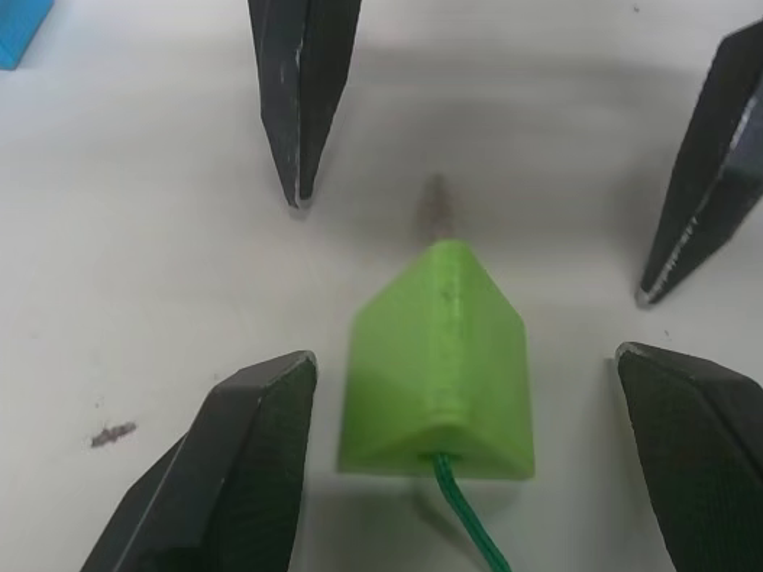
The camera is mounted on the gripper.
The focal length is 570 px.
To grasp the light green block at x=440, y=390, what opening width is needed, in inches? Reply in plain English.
The estimated width of the light green block at x=440, y=390 is 1.2 in.
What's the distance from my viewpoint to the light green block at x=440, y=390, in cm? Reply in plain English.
The camera is separated from the light green block at x=440, y=390 by 7.6 cm.
